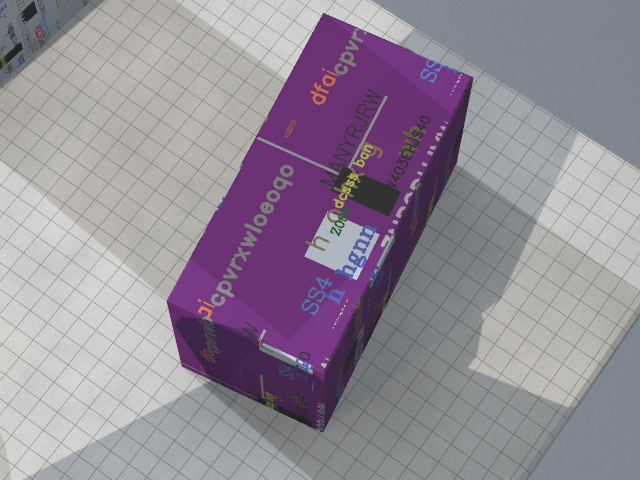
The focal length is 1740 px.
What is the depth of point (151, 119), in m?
0.70
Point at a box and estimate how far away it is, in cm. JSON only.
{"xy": [320, 221], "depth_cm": 59.8}
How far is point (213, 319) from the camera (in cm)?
58.5
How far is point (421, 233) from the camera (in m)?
0.68
